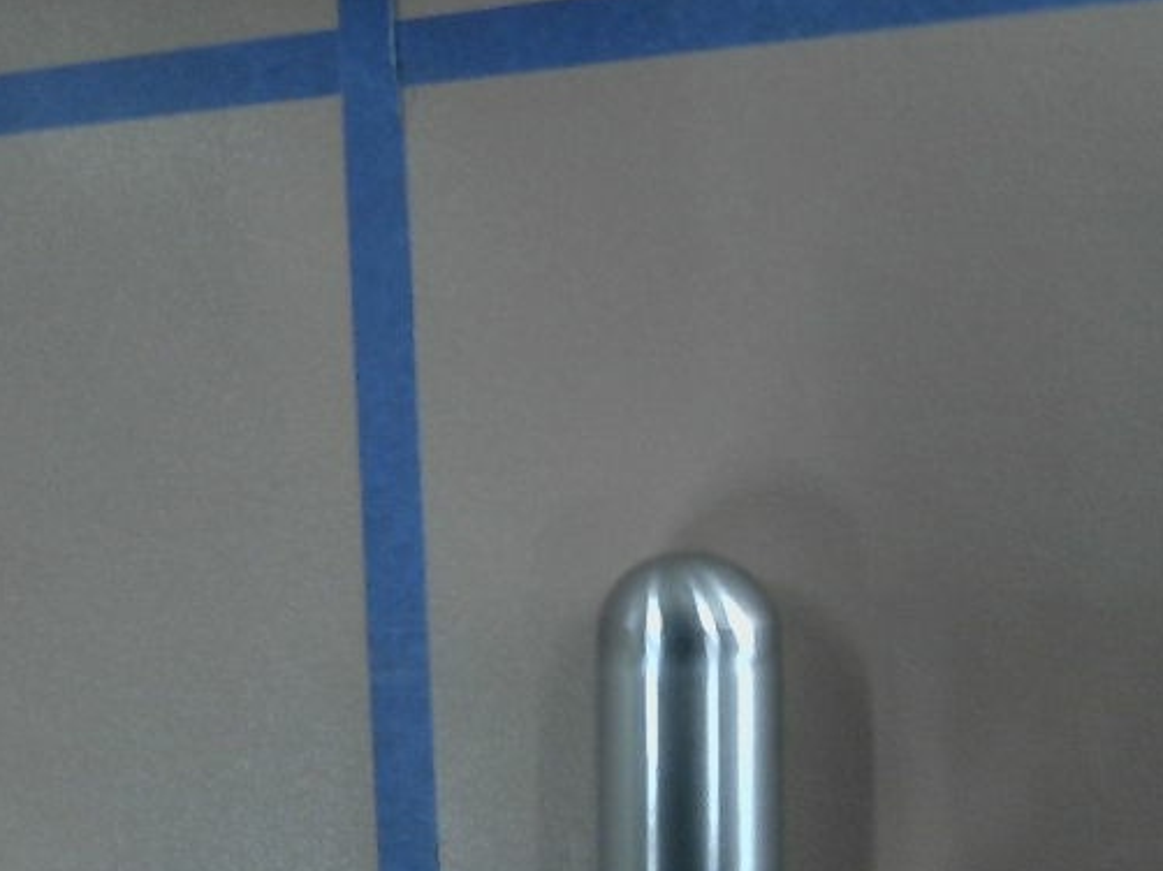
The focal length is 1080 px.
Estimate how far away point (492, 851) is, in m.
0.161
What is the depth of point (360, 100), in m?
0.161
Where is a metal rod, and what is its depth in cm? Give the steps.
Location: (689, 635)
Endpoints: (601, 791), (777, 791)
Size in the image = 777 − 601 = 176 px
Real size ≈ 2.4 cm
Depth = focal length × real size ÷ size in the image = 1080 × 2.4 ÷ 176 = 14.7 cm
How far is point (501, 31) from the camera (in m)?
0.156
